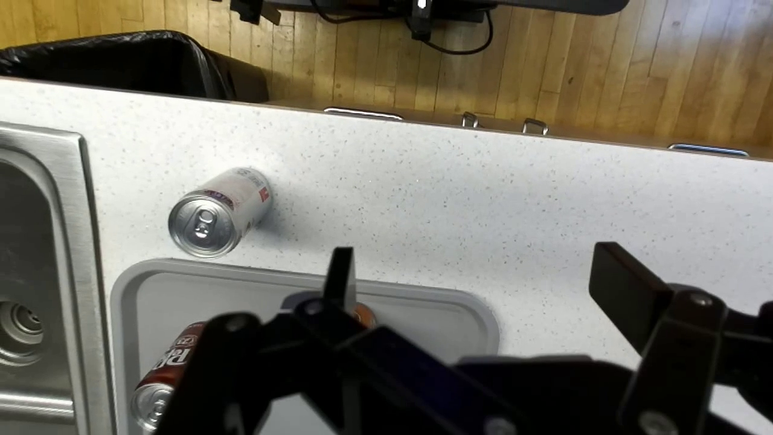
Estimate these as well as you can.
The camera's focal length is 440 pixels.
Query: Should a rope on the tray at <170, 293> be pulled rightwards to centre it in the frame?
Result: yes
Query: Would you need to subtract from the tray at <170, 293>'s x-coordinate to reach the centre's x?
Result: no
